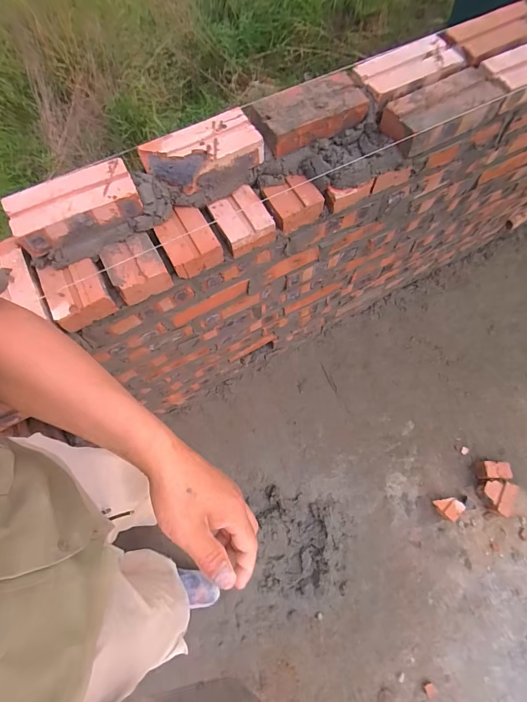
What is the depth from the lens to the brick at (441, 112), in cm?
65.6
